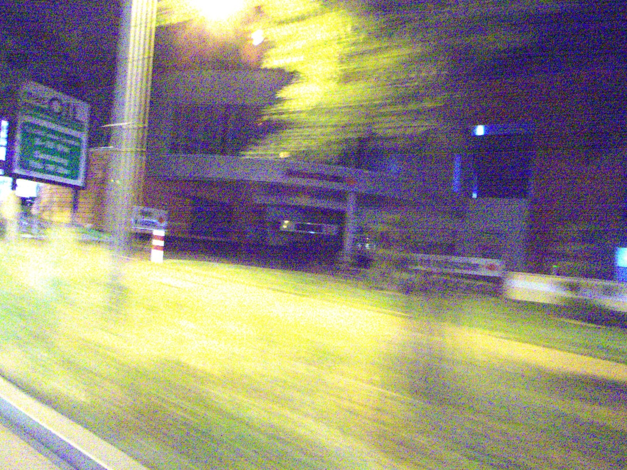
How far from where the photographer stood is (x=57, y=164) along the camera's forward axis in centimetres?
2080

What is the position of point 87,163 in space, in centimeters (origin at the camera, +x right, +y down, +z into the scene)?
(-1321, -405, 2230)

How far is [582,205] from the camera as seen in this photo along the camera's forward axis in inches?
1311

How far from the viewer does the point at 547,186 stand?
113 feet

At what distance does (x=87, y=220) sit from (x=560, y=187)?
36.7m

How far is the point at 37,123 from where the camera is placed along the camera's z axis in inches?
780

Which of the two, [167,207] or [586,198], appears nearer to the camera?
[167,207]

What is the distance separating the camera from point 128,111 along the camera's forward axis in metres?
4.73

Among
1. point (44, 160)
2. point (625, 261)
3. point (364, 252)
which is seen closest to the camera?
point (44, 160)

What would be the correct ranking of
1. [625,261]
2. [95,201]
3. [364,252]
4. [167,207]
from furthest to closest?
[625,261], [364,252], [167,207], [95,201]

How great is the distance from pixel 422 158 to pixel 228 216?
32.8 metres

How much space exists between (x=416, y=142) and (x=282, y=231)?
124 feet

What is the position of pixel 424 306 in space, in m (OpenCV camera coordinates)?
(0.80, 0.49, 2.79)

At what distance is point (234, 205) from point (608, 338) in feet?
102

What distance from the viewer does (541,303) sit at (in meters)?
12.4

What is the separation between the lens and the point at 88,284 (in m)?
6.61

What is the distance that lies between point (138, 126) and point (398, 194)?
23816 millimetres

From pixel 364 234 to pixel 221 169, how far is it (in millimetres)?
20312

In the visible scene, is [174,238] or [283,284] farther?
[174,238]

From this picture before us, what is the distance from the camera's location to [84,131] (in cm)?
2213

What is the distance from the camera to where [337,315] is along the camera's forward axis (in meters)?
7.36

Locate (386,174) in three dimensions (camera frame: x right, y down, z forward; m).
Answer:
(4.92, -3.98, 26.59)

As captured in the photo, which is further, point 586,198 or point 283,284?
point 586,198
